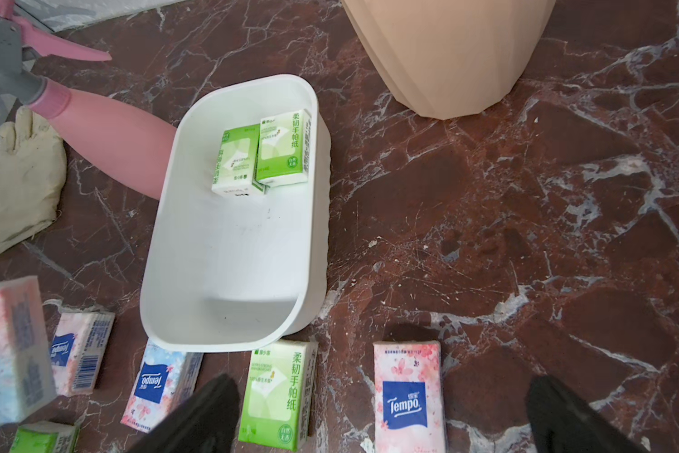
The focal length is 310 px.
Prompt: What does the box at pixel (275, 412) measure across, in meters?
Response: roughly 0.055 m

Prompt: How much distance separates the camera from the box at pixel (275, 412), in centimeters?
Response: roughly 24.8 cm

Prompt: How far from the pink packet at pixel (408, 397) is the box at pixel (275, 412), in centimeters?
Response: roughly 11.0 cm

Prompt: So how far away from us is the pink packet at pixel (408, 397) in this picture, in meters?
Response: roughly 0.228 m

